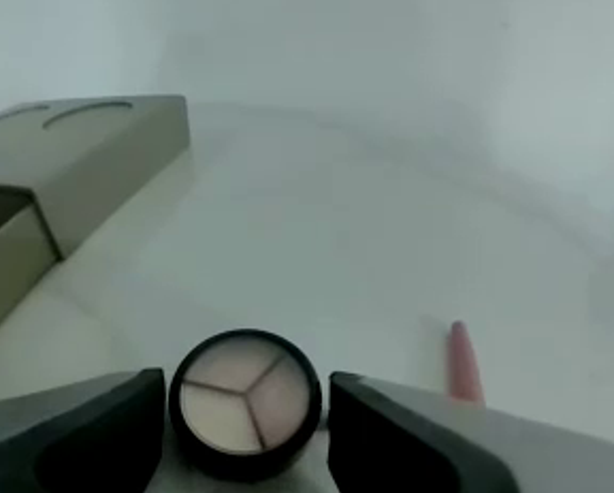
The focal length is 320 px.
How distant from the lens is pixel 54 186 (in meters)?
0.136

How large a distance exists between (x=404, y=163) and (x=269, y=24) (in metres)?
0.231

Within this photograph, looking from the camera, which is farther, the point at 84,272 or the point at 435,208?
the point at 435,208

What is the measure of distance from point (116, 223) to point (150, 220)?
23mm

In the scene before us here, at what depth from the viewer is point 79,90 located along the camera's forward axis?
0.403m

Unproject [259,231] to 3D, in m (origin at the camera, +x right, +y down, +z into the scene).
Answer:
(-0.029, -0.009, 0.196)

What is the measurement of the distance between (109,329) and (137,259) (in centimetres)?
4.8

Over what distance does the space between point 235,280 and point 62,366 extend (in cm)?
9.0

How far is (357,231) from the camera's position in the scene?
20.6 cm

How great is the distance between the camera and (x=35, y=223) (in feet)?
0.420

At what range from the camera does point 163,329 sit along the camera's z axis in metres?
0.134

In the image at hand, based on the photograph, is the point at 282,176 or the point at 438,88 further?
the point at 438,88

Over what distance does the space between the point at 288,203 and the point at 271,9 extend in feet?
0.878

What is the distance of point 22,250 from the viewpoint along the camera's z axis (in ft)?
0.402

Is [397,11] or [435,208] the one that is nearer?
[435,208]

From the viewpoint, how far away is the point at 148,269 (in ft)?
0.522

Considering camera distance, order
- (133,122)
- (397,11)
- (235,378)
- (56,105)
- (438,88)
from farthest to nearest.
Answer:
(438,88) > (397,11) > (56,105) > (133,122) > (235,378)

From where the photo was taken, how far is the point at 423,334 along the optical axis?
0.150 metres

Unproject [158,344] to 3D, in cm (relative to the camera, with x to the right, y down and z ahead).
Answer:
(-6.2, 4.4, 12.8)

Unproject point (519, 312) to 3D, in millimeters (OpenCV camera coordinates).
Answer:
(115, 37, 164)

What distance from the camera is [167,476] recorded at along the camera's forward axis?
98 millimetres

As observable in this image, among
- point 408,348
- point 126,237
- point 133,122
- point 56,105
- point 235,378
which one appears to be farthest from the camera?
point 56,105

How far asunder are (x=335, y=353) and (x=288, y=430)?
58mm
